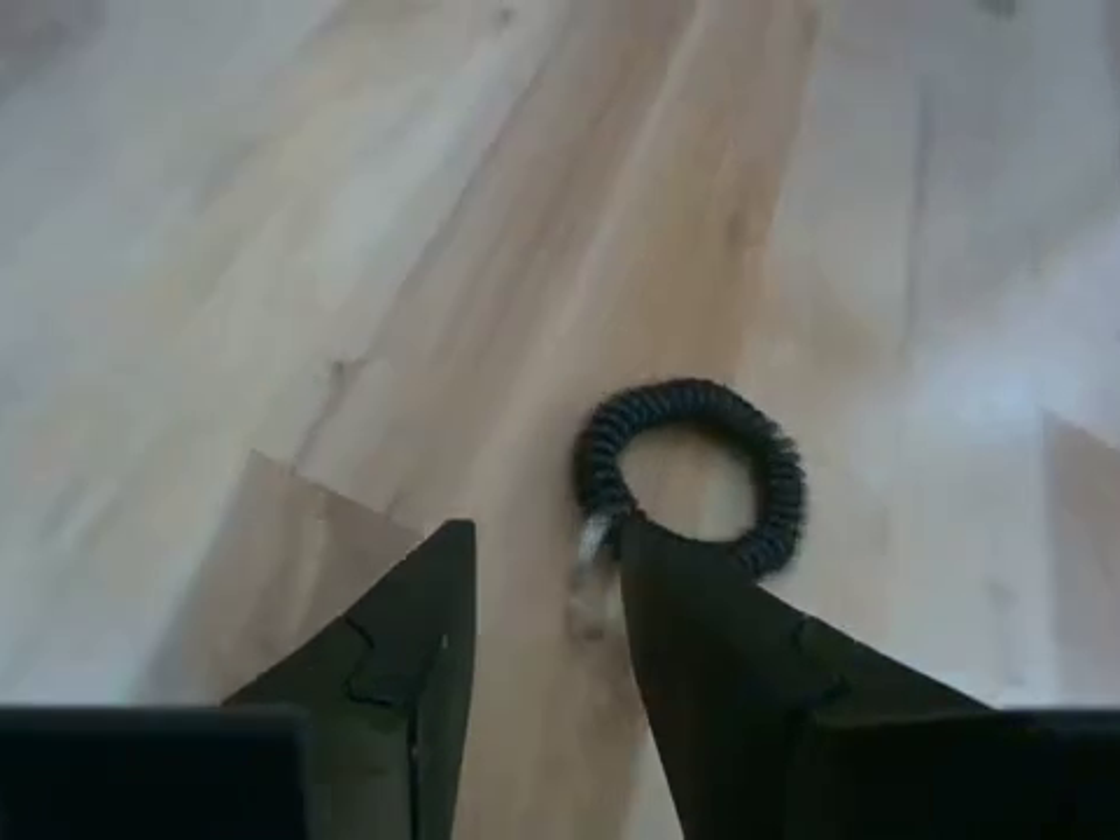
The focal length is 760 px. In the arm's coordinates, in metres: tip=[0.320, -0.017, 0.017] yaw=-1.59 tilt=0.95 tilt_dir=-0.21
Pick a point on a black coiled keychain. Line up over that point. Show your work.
Black coiled keychain: pixel (701, 404)
Spot straight below the gripper: (502, 620)
Offset right in the picture ≈ 0.042 m
Offset up in the picture ≈ 0.049 m
Picture right, in the arm's axes = (cos(yaw), sin(yaw)) = (cos(-1.59), sin(-1.59)) = (-0.019, -1.000)
Picture up, in the arm's axes = (-sin(yaw), cos(yaw)) = (1.000, -0.019)
Move = offset right · picture right + offset up · picture up = 0.042 · (-0.019, -1.000) + 0.049 · (1.000, -0.019) = (0.048, -0.043) m
New position = tip + move = (0.320, -0.017) + (0.048, -0.043) = (0.368, -0.060) m
Length of the move = √(0.048² + (-0.043)²) = 0.064 m
Already lined up (within 0.02 m)? 0.064 ≥ 0.02, so no
